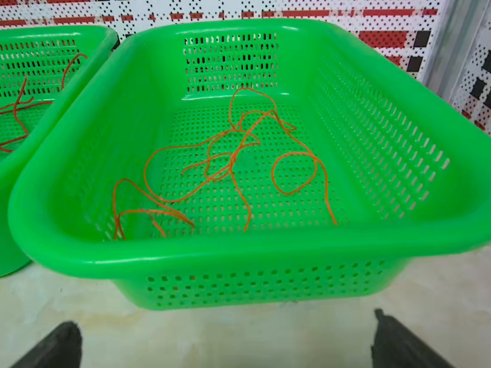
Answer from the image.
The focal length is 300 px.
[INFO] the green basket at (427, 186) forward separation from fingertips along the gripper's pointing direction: 107 millimetres
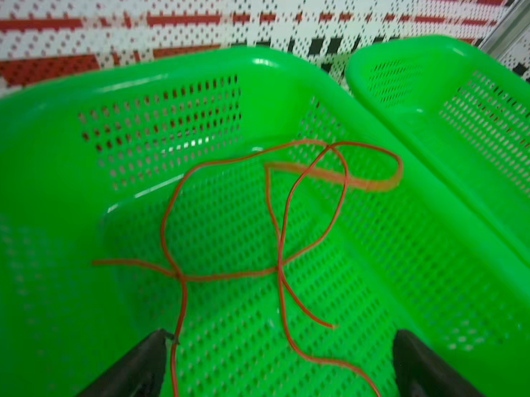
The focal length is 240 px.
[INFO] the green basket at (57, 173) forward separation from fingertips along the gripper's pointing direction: 98 millimetres
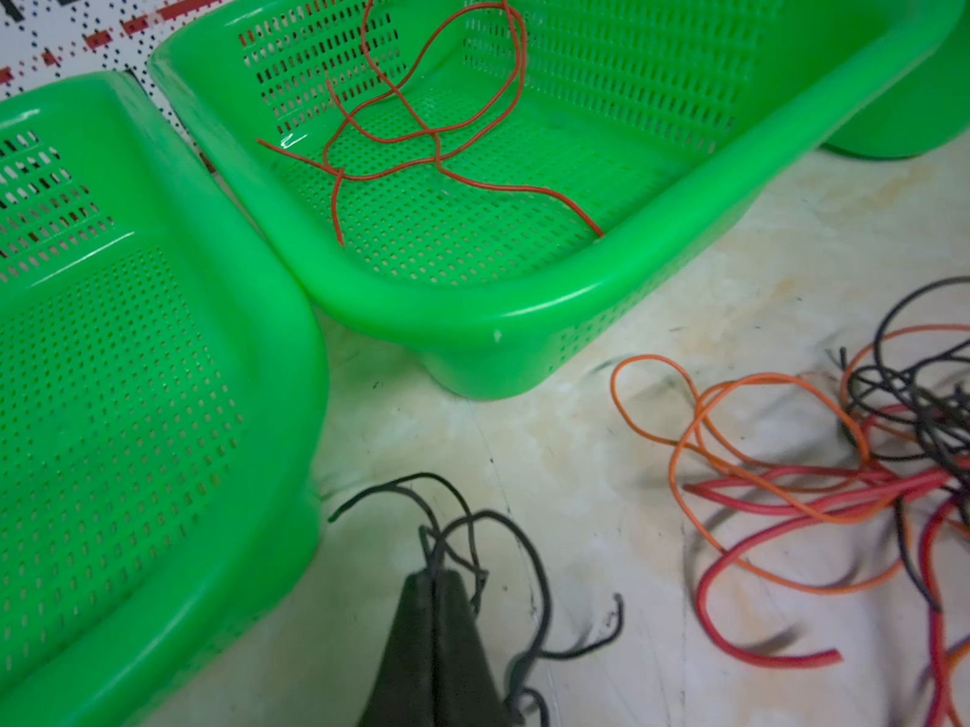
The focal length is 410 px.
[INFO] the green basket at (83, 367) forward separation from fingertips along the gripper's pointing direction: 165 millimetres
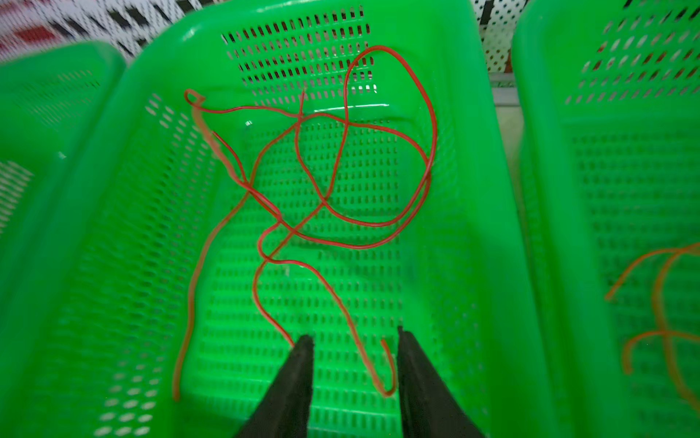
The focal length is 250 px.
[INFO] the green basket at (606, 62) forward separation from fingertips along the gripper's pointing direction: 133 millimetres
